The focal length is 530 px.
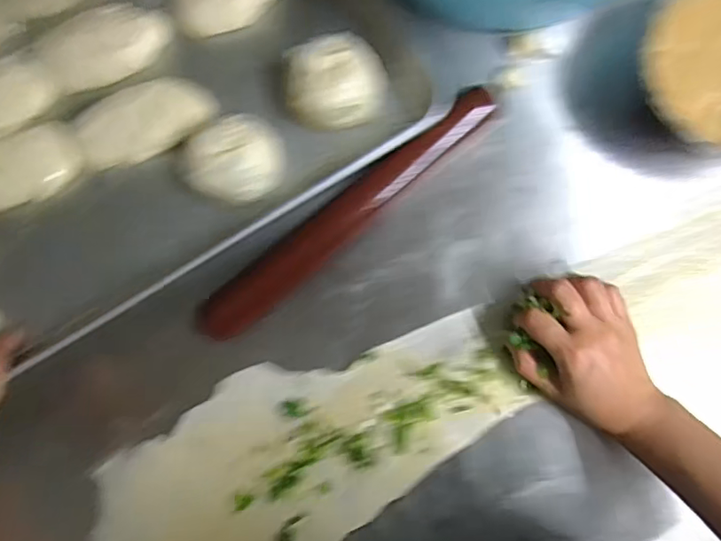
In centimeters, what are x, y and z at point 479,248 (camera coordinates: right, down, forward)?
(10.5, -1.9, 47.3)

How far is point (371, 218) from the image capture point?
47.2cm

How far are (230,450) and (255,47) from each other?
1.229 ft

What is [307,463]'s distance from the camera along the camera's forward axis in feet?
1.517

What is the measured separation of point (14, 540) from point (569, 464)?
1.519 feet

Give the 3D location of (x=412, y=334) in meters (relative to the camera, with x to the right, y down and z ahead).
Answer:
(0.046, 0.057, 0.471)

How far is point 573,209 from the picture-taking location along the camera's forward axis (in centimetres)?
48.1

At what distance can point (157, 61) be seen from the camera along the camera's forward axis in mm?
510

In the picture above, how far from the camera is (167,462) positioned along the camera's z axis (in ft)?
1.562

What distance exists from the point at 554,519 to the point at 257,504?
0.829ft

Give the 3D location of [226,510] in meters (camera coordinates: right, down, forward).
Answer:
(-0.118, 0.211, 0.470)

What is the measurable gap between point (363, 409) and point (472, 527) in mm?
134

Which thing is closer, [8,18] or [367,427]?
[367,427]

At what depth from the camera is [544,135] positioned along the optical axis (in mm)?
472

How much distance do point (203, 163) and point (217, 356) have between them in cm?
17.2

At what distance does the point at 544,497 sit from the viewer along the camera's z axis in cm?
44.8

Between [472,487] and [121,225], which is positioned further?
[121,225]

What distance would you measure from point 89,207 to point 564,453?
49.2 centimetres

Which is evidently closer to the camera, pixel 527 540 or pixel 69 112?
pixel 527 540

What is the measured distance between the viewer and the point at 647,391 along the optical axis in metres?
0.408

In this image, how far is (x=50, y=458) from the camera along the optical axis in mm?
466
